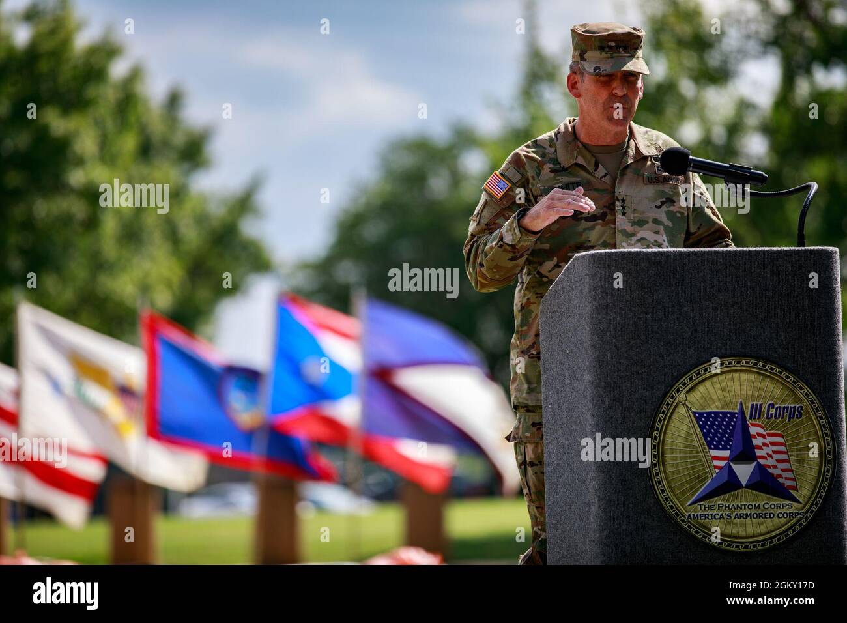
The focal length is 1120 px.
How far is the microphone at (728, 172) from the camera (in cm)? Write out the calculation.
Opposite edges: (658, 161), (768, 176)
Actual size across the view ≈ 31.3 cm
Size in the image = √((768 − 658)² + (176 − 161)²) = 111 px
Depth = focal length × actual size / size in the image = 1120 × 31.3 / 111 = 315.8 cm
